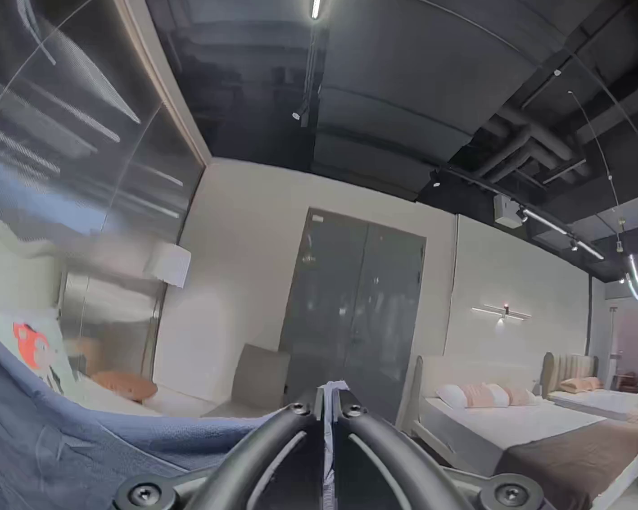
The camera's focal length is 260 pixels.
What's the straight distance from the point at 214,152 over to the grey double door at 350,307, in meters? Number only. 2.56
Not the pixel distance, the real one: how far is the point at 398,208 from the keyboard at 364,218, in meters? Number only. No keyboard visible
